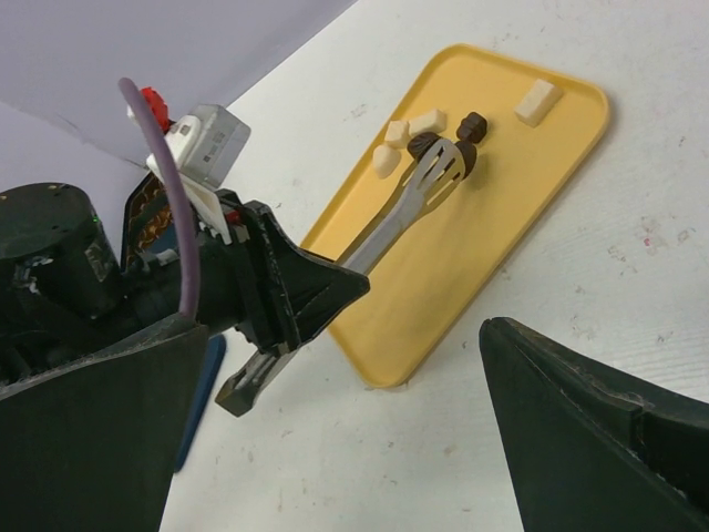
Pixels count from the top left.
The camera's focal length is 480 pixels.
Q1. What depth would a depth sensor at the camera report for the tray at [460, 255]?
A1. 41.5cm

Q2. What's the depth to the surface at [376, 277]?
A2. 47.3cm

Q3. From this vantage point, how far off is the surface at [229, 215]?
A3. 27.8cm

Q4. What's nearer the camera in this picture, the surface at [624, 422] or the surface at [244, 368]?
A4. The surface at [624, 422]

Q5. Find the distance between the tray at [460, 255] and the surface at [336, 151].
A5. 24.7cm

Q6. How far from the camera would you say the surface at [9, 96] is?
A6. 86.7cm

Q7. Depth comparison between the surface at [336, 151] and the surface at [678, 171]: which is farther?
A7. The surface at [336, 151]

